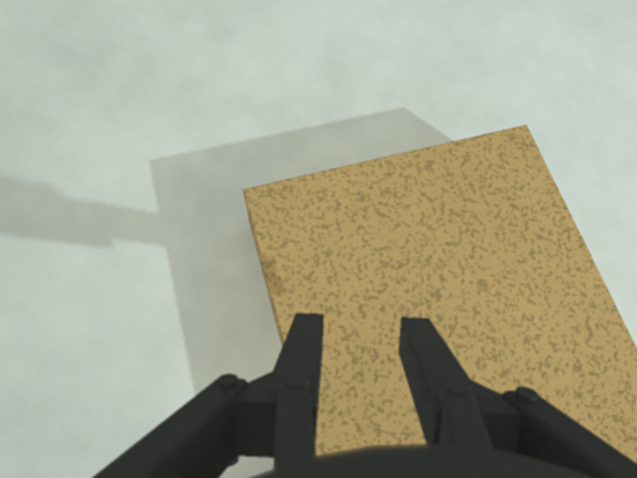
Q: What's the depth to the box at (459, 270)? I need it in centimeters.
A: 19.5 cm.
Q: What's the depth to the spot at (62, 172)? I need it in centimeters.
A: 24.2 cm.
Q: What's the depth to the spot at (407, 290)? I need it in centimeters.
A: 19.0 cm.
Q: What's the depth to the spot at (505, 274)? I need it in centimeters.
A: 19.6 cm.
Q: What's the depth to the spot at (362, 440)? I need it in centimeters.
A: 16.9 cm.
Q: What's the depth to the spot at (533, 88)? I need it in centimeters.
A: 28.8 cm.
